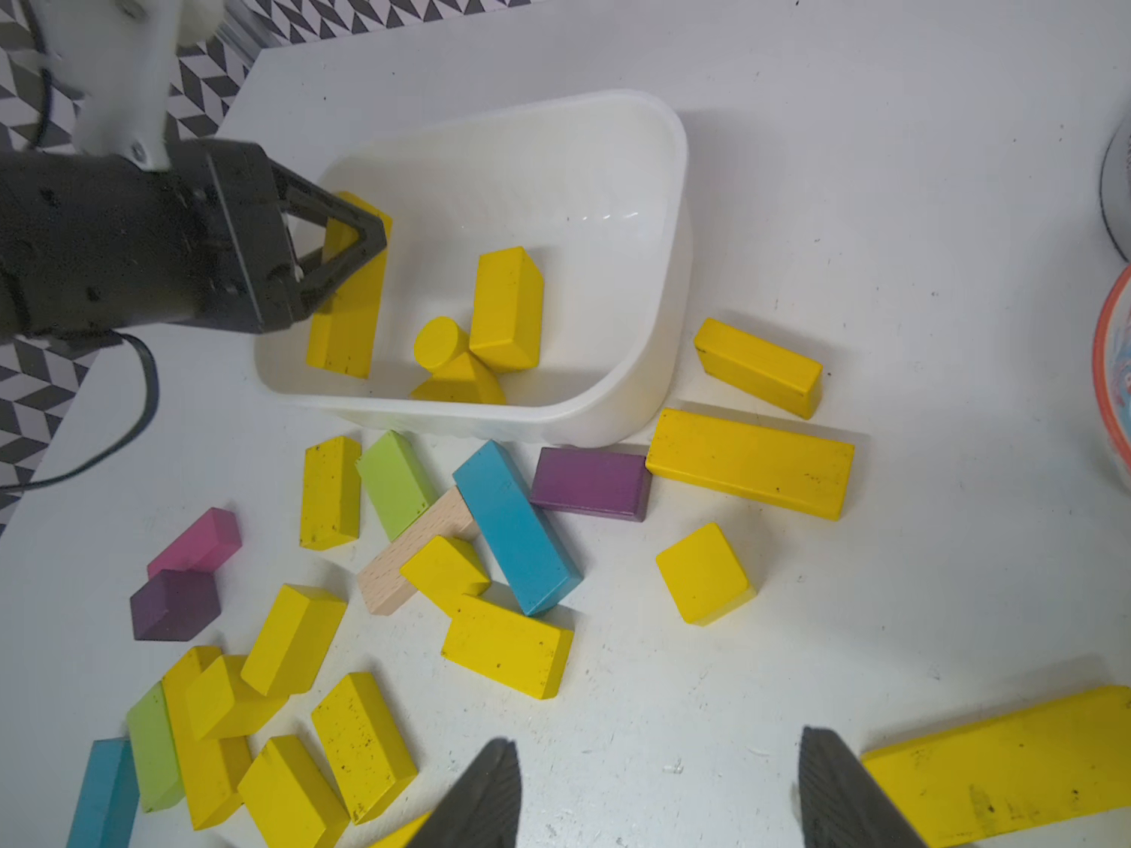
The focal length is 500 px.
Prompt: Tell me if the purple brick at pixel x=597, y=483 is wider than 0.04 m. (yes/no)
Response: No

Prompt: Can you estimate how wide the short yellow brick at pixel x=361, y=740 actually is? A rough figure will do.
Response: Around 0.04 m

